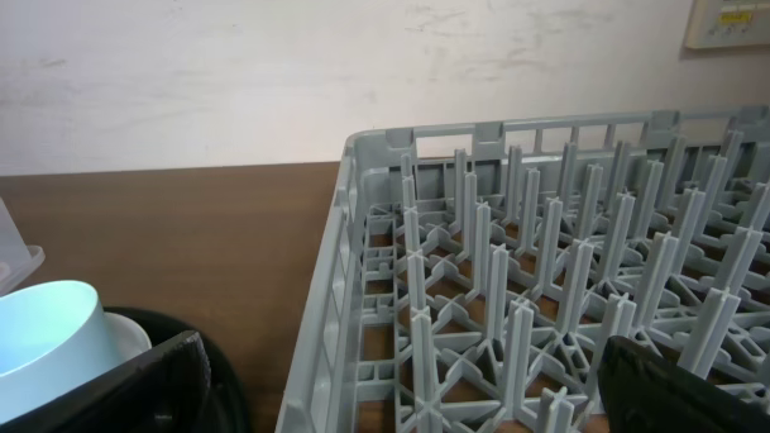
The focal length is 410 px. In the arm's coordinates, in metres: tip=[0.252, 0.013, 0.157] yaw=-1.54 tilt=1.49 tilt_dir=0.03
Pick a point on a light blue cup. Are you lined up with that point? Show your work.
Light blue cup: pixel (38, 342)
Going straight down, the gripper lands: below the image
Offset right in the image ~ -0.221 m
Offset up in the image ~ 0.103 m
Image right, in the arm's axes = (cos(yaw), sin(yaw)) = (cos(-1.54), sin(-1.54)) = (0.031, -1.000)
Image up, in the arm's axes = (-sin(yaw), cos(yaw)) = (1.000, 0.031)
Move = offset right * image right + offset up * image up = -0.221 * (0.031, -1.000) + 0.103 * (1.000, 0.031) = (0.096, 0.224) m
New position = tip + move = (0.252, 0.013) + (0.096, 0.224) = (0.348, 0.237) m
Distance to move = sqrt(0.096**2 + 0.224**2) = 0.244 m
Lined up (within 0.02 m)? 0.244 >= 0.02, so no
